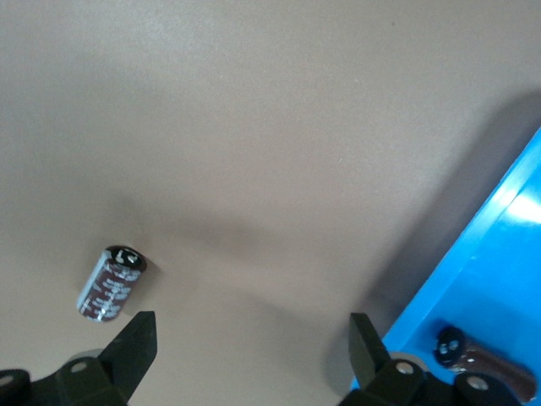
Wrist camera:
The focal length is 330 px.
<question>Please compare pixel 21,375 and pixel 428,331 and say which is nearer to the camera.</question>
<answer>Pixel 21,375.</answer>
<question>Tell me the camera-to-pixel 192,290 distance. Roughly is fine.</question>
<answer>245 mm.</answer>
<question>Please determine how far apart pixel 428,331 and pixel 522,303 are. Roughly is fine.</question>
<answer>71 mm.</answer>
